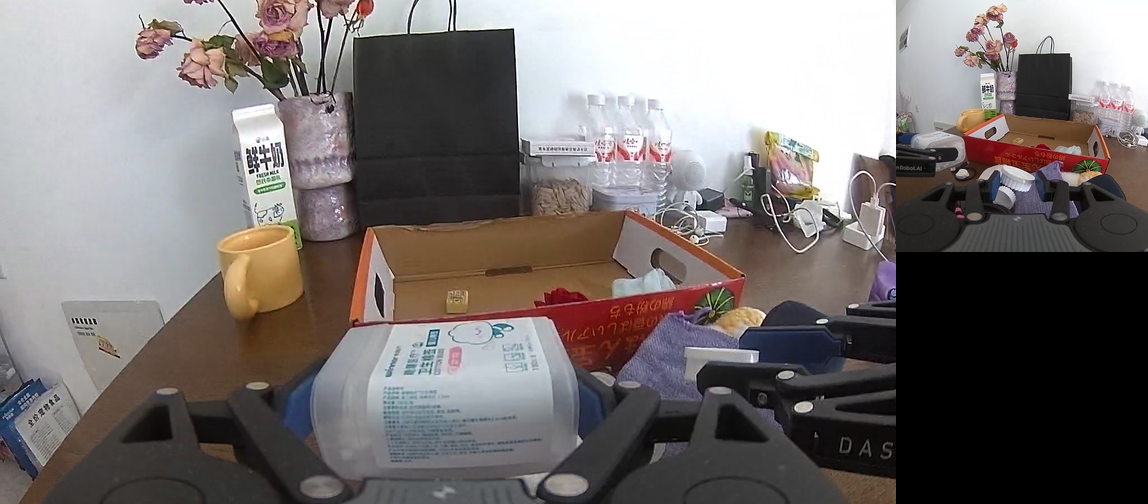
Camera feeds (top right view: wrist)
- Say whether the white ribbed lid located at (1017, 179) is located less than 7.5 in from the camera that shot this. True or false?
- True.
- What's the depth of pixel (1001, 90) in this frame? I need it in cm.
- It's roughly 70.7 cm from the lens.
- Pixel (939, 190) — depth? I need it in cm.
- 7.2 cm.
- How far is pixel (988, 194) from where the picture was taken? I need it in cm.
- Maybe 8.4 cm.
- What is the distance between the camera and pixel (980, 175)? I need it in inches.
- I'd say 11.7 in.
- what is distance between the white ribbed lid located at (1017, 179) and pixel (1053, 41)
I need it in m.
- Roughly 0.703 m.
